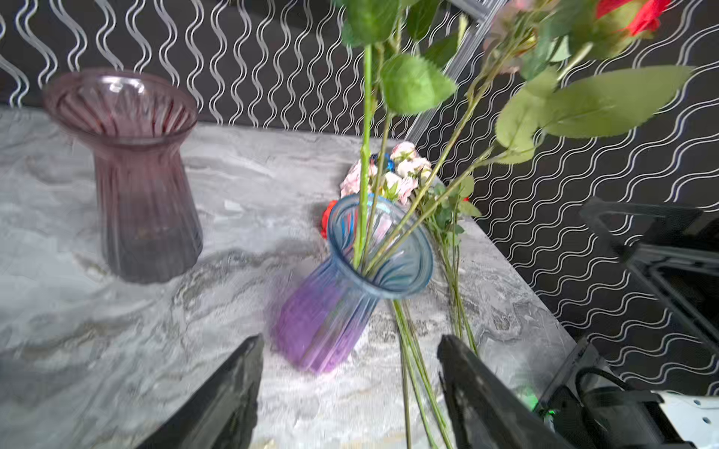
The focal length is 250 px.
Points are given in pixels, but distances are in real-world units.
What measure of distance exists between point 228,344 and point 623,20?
0.444 m

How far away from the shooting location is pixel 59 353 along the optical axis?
0.819 ft

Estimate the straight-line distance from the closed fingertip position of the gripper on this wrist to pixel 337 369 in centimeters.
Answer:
28.8

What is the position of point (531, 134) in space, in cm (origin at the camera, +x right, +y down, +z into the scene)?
(13.5, -5.5, 19.1)

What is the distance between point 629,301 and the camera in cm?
53.5

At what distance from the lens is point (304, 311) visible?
0.894 ft

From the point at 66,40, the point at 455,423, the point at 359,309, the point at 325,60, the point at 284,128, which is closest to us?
the point at 455,423

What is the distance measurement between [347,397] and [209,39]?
2.038ft

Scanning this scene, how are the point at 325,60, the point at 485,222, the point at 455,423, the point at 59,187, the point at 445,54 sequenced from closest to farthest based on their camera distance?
the point at 455,423 < the point at 445,54 < the point at 59,187 < the point at 325,60 < the point at 485,222

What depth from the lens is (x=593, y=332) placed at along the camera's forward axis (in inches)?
23.08

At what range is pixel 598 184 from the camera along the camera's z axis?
0.565 meters

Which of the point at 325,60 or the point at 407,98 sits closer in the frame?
the point at 407,98

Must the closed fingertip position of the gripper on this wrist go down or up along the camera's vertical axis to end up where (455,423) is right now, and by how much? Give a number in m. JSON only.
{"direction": "down", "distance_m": 0.019}

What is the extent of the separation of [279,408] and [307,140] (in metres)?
0.553

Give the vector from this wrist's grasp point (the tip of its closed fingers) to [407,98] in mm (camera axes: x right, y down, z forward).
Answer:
(33, -117, 61)

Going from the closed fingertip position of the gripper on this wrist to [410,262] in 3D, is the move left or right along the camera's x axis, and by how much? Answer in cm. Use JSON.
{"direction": "right", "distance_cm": 5.1}

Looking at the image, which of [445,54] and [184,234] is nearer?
[445,54]

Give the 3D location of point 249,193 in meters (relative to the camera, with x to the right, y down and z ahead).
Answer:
(-0.199, -0.034, 0.478)

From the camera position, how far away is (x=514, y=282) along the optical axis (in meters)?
0.643

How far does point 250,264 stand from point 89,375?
189 mm

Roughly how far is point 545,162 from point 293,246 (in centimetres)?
65.8

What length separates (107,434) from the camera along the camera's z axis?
0.229 meters

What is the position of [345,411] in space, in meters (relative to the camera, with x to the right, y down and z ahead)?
(-0.011, 0.233, 0.313)

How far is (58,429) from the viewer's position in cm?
22.1

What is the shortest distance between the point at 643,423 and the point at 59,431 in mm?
628

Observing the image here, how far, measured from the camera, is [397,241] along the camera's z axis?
0.795 ft
